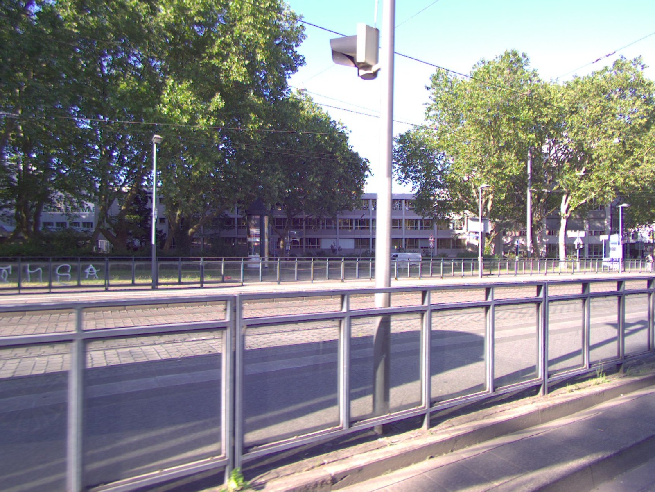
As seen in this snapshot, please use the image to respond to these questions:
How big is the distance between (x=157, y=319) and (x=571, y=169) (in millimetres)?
43550

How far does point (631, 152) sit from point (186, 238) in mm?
40068

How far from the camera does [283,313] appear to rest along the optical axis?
9.11 metres

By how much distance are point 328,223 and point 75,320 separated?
59026 millimetres

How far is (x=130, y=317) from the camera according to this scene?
332 inches

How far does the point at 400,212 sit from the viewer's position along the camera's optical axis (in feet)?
222

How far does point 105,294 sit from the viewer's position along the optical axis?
961cm

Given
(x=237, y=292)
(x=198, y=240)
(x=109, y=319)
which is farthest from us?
(x=198, y=240)

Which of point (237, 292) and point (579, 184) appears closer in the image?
point (237, 292)

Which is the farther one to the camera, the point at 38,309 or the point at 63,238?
the point at 63,238

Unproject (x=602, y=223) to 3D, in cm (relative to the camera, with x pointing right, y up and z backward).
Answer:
(4515, 359, -6796)

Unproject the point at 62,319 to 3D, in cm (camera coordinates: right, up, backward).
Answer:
(-541, -143, -801)

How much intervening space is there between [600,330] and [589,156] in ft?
150

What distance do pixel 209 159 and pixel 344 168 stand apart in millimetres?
11833

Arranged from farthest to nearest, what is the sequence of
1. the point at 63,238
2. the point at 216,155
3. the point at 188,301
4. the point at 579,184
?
the point at 579,184 > the point at 63,238 > the point at 216,155 > the point at 188,301

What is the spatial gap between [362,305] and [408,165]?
3396 centimetres

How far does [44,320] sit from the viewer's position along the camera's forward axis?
791 centimetres

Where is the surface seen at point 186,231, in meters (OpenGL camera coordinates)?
(-10.82, 1.06, -30.50)

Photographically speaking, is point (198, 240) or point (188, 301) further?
point (198, 240)

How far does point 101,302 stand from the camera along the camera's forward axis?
940cm

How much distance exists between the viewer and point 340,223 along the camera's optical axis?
70645 millimetres

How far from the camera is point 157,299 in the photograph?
10.1 m

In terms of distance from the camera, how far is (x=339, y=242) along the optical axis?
66.7m
